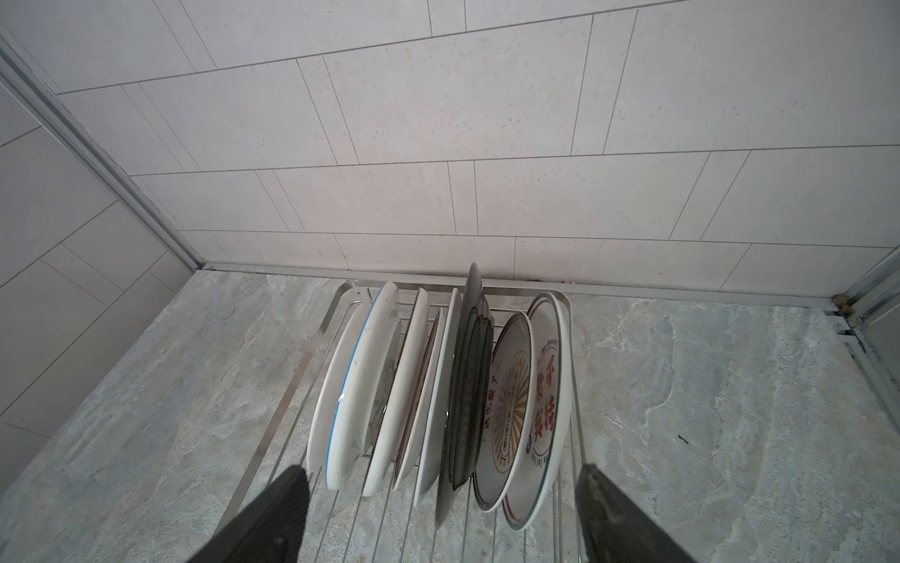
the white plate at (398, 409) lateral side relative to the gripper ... left
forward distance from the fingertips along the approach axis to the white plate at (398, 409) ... 0.122m
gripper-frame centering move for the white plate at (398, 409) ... left by 0.024m, down by 0.090m
